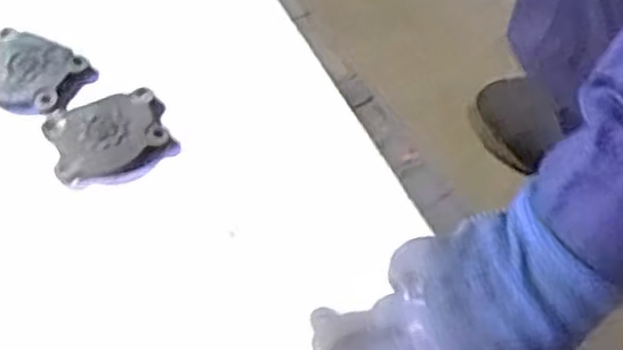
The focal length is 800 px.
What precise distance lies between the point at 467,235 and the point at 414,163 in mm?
162

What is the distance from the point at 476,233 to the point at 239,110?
333 mm

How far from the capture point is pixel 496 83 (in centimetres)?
74.5

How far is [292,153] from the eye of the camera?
2.126 feet

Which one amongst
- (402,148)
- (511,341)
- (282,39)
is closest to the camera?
(511,341)

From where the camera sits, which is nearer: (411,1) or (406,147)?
(406,147)

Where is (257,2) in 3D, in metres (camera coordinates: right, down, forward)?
(-0.045, -0.144, 0.671)

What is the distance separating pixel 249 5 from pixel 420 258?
1.110 ft

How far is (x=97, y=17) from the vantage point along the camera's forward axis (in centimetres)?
88.7

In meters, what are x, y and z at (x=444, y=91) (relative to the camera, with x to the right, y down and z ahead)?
(0.127, -0.079, 0.759)

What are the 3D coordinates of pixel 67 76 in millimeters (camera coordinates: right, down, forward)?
(-185, -75, 615)

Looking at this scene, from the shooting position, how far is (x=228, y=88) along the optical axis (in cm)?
70.5

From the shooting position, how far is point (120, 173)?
0.570m

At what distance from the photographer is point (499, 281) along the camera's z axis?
1.240 ft

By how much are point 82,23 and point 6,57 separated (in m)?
0.282

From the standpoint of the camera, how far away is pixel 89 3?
89.8cm

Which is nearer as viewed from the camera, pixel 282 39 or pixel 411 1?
pixel 282 39

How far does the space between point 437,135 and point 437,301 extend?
0.360m

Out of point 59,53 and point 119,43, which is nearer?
point 59,53

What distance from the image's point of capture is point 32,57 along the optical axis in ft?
2.042

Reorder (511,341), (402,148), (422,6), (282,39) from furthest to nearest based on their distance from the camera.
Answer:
(422,6), (282,39), (402,148), (511,341)

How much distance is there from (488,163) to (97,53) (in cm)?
44.6

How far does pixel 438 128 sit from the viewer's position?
29.22 inches
